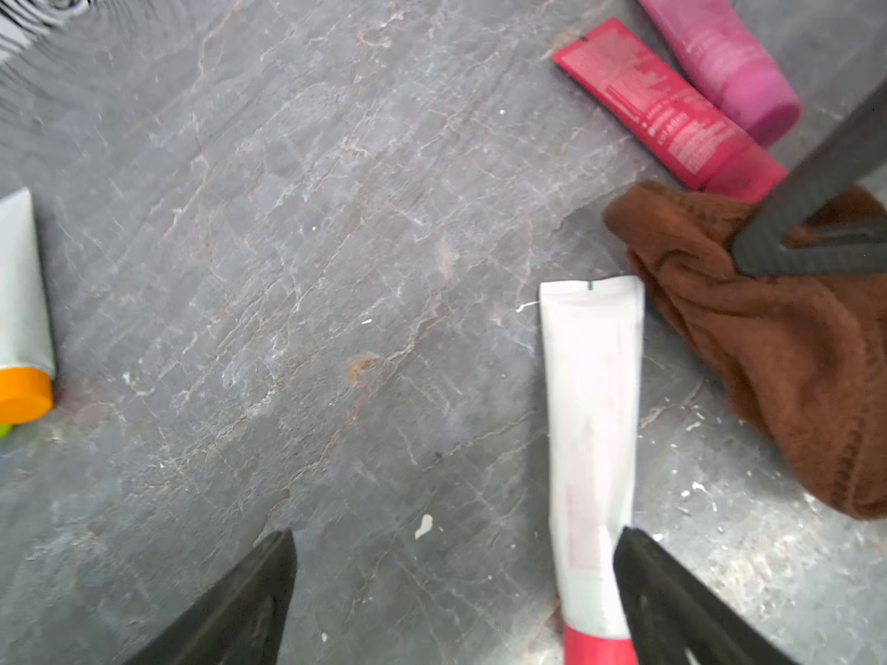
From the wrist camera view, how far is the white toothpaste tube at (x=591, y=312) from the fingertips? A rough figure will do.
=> Approx. 0.13 meters.
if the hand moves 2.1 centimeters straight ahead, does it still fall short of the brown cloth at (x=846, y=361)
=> Yes.
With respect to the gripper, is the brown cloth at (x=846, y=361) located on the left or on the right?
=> Right.
